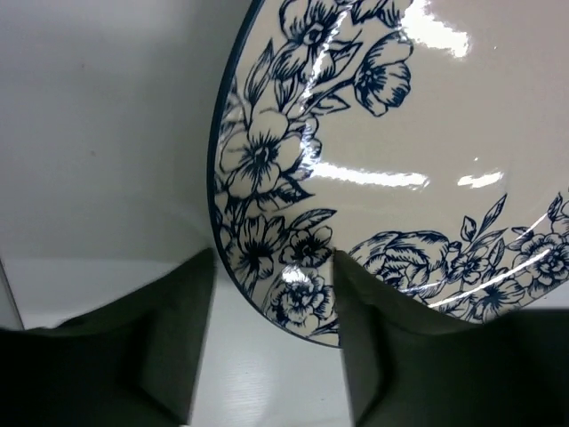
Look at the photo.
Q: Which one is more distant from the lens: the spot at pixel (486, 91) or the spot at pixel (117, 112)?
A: spot at pixel (486, 91)
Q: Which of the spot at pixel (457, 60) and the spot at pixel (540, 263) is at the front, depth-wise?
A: spot at pixel (457, 60)
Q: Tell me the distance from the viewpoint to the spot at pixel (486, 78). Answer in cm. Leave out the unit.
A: 12.9
